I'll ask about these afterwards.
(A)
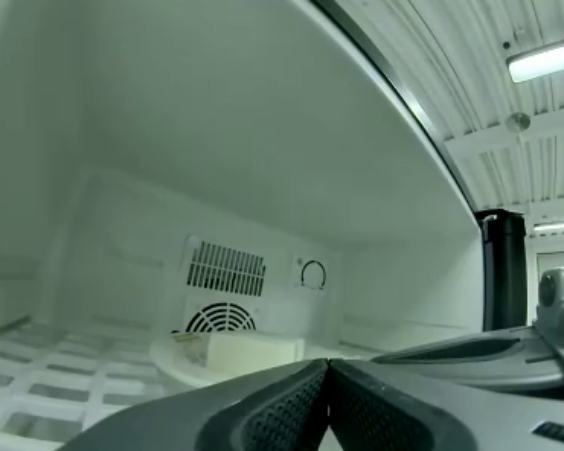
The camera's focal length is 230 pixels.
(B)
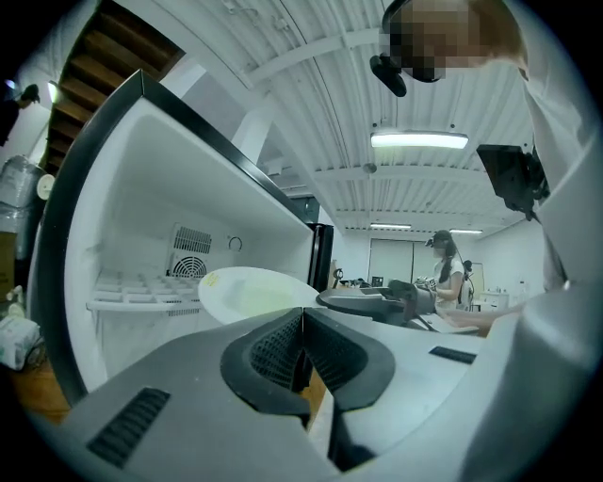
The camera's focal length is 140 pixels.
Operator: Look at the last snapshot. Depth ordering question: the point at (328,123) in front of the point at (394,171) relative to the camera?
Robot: yes
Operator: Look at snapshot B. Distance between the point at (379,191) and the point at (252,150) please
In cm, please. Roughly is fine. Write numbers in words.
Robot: three hundred fifty-five centimetres
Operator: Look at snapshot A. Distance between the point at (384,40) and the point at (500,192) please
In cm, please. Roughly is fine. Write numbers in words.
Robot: three hundred sixty-three centimetres
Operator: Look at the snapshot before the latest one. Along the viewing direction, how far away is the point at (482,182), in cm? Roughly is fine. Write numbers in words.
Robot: three hundred eleven centimetres
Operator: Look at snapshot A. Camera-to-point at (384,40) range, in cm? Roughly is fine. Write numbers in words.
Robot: one hundred seventy-three centimetres
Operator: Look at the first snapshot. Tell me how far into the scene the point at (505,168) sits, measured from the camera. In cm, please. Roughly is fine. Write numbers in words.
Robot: two hundred fifty-nine centimetres
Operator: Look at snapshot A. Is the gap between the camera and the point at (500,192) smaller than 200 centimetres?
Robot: no
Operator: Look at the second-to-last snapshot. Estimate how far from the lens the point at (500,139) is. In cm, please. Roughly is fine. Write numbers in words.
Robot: two hundred two centimetres
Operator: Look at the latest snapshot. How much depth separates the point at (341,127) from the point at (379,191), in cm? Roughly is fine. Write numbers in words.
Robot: one hundred sixty-six centimetres
